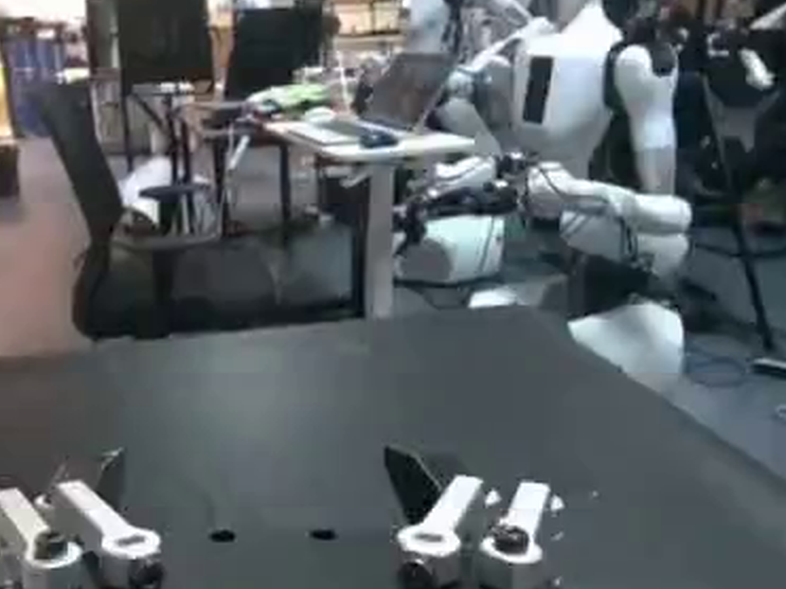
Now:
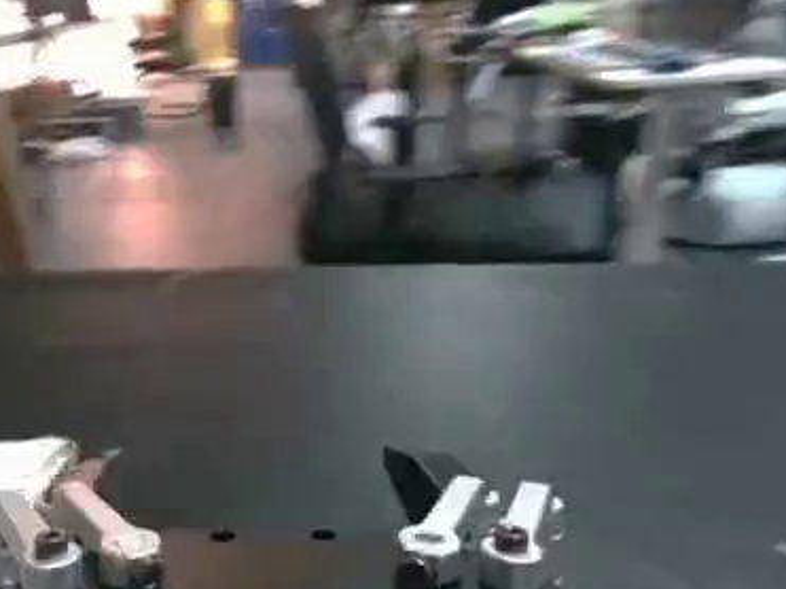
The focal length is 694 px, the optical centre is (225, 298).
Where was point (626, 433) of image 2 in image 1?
[314, 470]
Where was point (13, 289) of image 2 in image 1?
out of view
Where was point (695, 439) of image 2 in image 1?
[365, 468]
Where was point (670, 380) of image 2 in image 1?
[352, 420]
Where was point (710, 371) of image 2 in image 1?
[382, 409]
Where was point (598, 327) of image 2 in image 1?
[303, 380]
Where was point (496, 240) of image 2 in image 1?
[260, 296]
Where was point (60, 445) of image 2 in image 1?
out of view
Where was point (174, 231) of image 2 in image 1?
out of view
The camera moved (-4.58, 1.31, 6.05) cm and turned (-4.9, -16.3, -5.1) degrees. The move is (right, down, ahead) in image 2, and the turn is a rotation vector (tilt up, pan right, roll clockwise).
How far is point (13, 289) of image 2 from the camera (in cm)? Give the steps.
Match in image 1: out of view, so can't triangulate
Depth by eye ≈ 70.2 cm
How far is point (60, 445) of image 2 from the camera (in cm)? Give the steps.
Match in image 1: out of view, so can't triangulate
Depth by eye ≈ 44.5 cm
